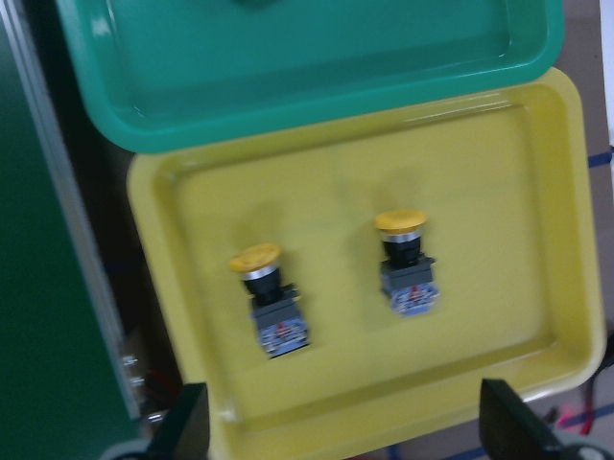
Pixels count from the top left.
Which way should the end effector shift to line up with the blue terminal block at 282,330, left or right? left
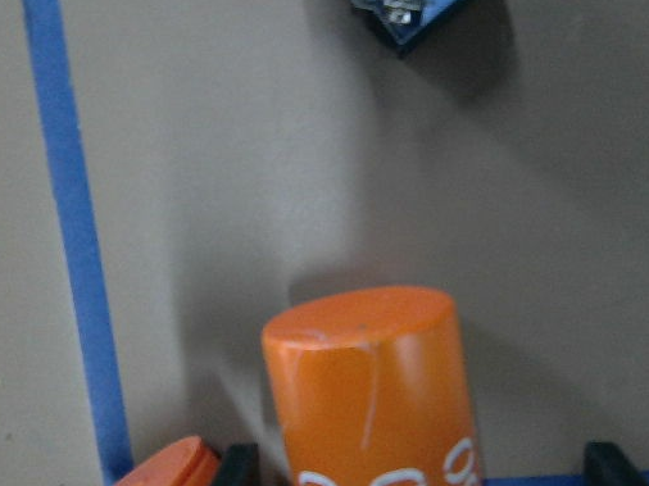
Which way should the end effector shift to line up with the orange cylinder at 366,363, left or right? left
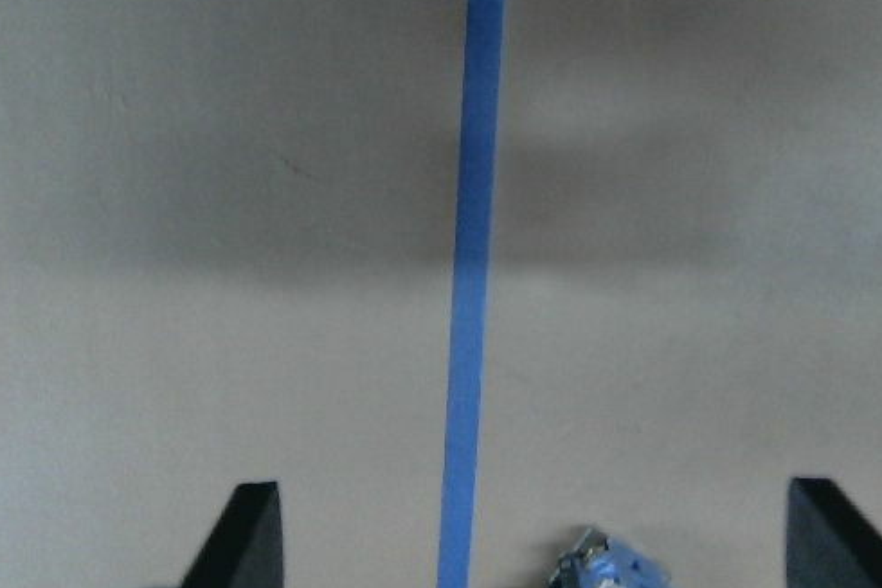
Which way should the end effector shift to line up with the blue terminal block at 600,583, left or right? right
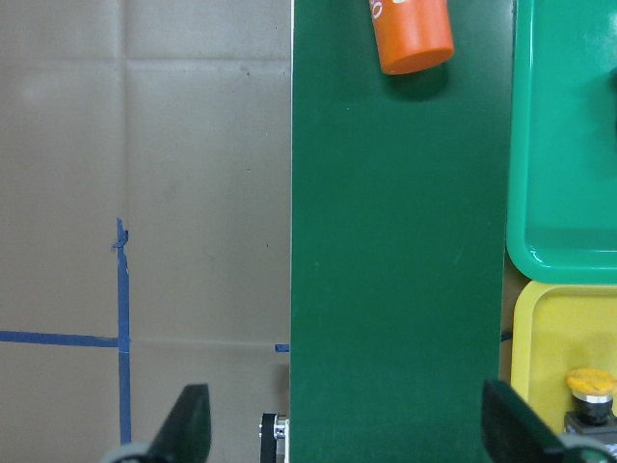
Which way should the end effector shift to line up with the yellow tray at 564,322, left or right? right
